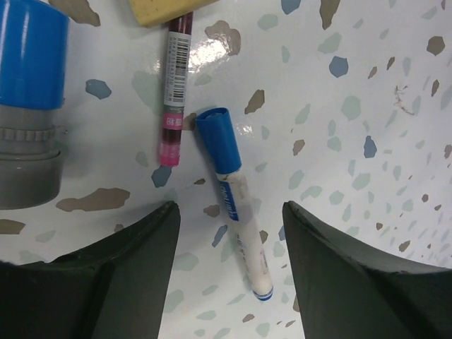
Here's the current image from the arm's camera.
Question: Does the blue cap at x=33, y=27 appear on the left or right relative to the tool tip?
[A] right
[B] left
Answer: B

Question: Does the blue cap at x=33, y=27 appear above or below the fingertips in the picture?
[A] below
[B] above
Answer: B

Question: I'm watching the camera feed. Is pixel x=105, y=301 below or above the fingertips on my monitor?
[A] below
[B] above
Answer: A

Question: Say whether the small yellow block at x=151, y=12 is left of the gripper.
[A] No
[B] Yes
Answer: B

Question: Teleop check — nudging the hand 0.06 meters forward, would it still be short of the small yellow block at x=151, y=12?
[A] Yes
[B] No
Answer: B

